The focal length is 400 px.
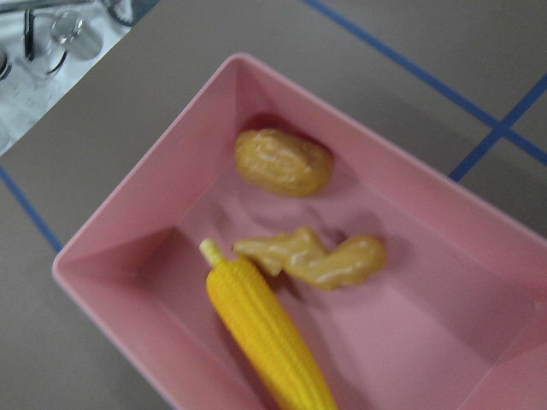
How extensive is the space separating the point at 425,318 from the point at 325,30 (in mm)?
308

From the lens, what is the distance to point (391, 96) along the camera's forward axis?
396mm

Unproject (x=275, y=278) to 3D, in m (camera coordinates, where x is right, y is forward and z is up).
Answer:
(0.002, 0.371, -0.067)

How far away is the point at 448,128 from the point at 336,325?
211 mm

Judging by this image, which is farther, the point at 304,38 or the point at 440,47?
the point at 304,38

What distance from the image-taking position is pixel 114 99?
466mm

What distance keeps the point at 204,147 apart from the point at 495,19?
31.3cm

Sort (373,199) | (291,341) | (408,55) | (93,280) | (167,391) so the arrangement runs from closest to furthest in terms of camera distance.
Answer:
1. (167,391)
2. (291,341)
3. (93,280)
4. (373,199)
5. (408,55)

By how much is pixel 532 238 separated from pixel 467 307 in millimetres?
92

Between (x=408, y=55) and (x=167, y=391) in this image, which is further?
(x=408, y=55)

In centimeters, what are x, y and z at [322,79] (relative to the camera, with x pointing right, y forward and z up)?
(5.1, 41.6, 13.3)

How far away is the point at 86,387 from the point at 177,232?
0.17m

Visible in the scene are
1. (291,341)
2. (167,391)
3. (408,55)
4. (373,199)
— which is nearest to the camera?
(167,391)

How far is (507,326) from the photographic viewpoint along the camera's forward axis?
32.3 cm

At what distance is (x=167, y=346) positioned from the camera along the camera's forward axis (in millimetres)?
329

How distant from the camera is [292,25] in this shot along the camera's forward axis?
43.9cm

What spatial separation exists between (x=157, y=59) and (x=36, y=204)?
218mm

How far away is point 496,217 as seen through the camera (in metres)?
0.28

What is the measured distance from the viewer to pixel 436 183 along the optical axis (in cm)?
29.1

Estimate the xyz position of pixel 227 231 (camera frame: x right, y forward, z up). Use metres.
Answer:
(-0.046, 0.393, -0.024)

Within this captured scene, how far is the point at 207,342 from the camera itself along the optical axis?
0.37 metres

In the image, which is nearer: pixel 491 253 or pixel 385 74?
pixel 491 253

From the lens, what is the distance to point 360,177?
0.38 m
